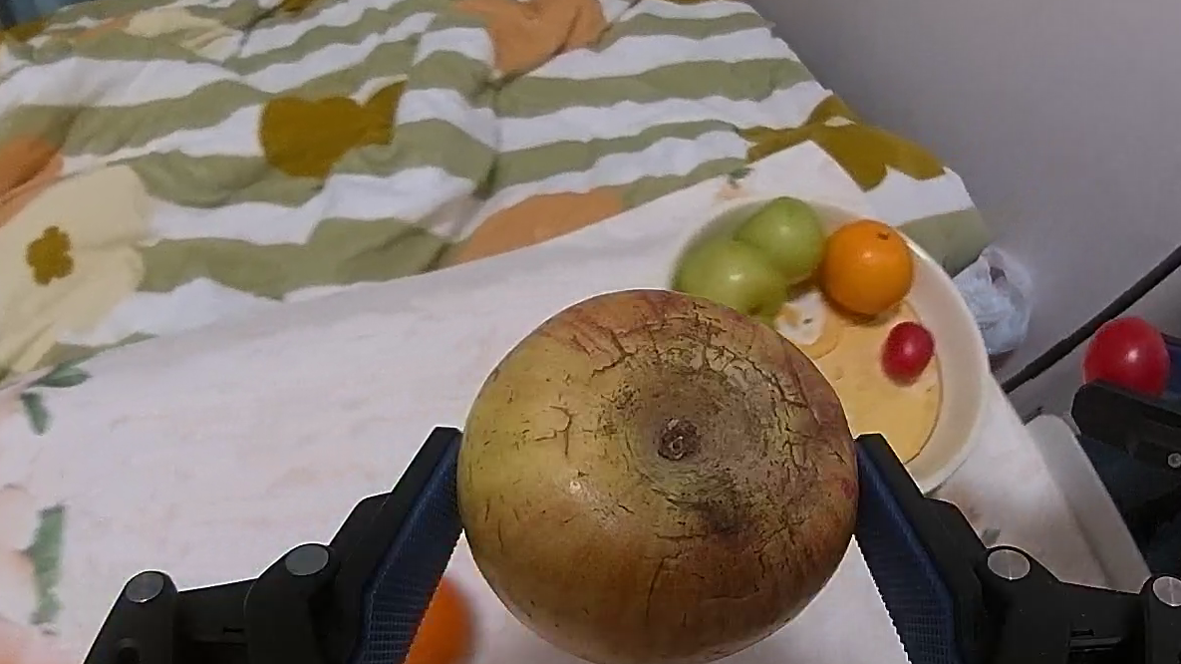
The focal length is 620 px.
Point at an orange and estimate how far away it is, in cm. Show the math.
Position in the image: (866, 268)
Endpoints: (856, 314), (878, 221)
Apparent size = √((878 - 856)² + (314 - 221)²) = 96 px
True size ≈ 5.6 cm
Distance = focal length × true size / apparent size = 620 × 5.6 / 96 = 36.2 cm
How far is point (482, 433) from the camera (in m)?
0.092
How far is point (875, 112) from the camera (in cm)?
98.9
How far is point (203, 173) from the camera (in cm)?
53.0
